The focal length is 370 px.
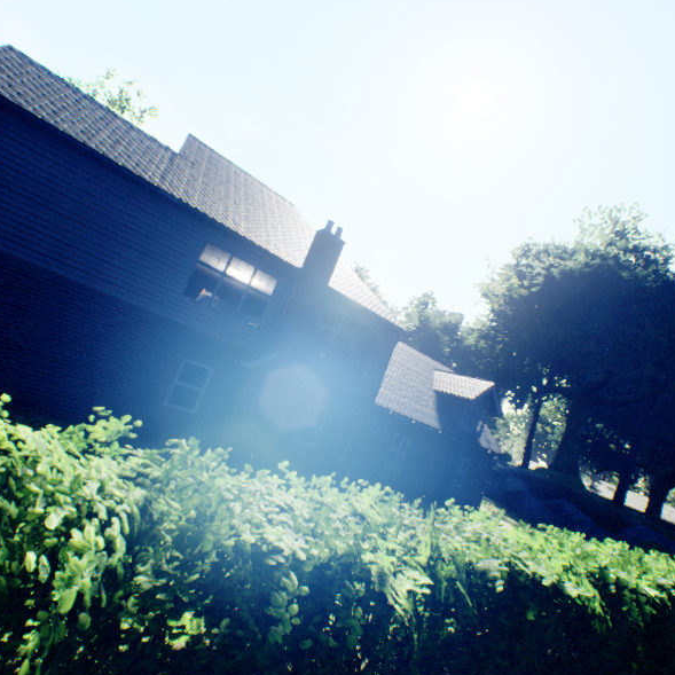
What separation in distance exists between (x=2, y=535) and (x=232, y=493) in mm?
1498

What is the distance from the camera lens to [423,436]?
18091 millimetres

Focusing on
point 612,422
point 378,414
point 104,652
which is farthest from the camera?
point 612,422

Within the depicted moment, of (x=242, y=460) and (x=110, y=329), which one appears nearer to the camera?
(x=110, y=329)

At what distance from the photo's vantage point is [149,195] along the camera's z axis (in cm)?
1073

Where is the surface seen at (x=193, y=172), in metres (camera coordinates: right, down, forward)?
(-5.21, -5.94, 13.05)

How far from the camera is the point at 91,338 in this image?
10264 mm

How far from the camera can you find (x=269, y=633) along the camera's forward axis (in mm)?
2518

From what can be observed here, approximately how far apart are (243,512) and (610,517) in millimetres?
34025

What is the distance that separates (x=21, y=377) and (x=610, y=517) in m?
35.5

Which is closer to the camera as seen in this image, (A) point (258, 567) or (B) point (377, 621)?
(A) point (258, 567)

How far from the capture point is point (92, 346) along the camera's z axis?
10.3 meters

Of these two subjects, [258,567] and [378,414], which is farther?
[378,414]

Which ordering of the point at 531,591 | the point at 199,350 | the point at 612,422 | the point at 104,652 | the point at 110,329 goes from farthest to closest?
1. the point at 612,422
2. the point at 199,350
3. the point at 110,329
4. the point at 531,591
5. the point at 104,652

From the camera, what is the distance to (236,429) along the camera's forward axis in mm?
12218

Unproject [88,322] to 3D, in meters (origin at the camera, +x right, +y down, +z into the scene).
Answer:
(-6.98, -0.42, 10.20)

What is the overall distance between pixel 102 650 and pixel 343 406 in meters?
13.0

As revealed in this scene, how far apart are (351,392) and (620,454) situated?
2098 inches

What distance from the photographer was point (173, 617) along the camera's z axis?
2.58m

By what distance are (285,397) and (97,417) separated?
5687mm

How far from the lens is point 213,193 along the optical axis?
13.0 metres

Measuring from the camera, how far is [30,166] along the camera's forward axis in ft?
30.2

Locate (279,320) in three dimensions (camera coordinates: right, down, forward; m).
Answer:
(-2.14, -0.63, 13.36)
